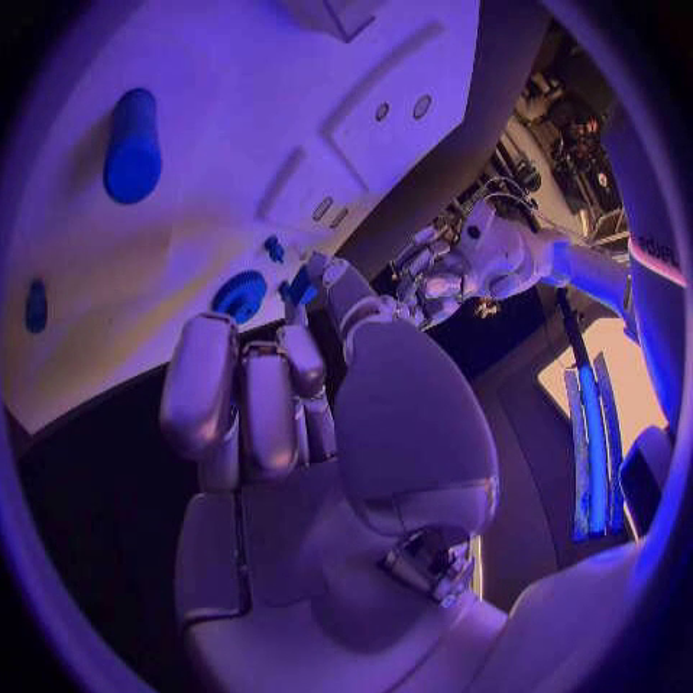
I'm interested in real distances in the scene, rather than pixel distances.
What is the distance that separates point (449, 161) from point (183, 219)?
0.383 m

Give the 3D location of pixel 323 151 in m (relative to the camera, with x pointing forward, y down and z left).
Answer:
(0.114, -0.114, 0.016)

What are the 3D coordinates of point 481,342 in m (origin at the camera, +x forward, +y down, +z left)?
(2.331, -0.048, -1.863)

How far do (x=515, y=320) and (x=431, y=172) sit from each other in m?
2.792

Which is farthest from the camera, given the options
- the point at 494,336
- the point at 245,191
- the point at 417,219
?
the point at 494,336

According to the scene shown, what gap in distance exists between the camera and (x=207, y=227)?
0.099 m

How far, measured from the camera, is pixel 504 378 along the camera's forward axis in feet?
6.556

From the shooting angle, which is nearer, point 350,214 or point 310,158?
point 310,158

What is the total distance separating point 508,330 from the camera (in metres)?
2.109

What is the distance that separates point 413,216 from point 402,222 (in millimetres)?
37

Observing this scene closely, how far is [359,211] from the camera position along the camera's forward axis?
223 millimetres

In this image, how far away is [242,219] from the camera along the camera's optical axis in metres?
0.117

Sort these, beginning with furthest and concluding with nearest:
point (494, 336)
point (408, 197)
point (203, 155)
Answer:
point (494, 336) > point (408, 197) > point (203, 155)

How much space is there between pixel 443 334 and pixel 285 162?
2864mm

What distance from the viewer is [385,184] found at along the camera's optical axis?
206mm

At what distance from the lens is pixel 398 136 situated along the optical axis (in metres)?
0.138

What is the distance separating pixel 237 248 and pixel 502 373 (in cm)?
287.9

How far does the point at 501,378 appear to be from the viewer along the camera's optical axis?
80.14 inches

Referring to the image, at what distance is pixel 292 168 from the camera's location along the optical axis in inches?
4.23

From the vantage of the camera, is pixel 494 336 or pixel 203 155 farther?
pixel 494 336

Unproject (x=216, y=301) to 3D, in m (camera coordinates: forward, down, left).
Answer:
(0.159, -0.034, 0.124)

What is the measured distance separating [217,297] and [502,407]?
2567 millimetres

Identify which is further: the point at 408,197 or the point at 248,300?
the point at 408,197
